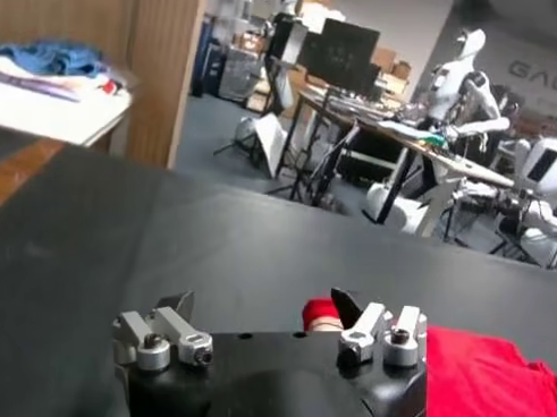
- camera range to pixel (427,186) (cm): 307
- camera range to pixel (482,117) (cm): 277
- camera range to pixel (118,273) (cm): 31
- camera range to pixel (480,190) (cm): 203
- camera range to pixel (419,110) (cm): 303
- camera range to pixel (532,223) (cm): 163
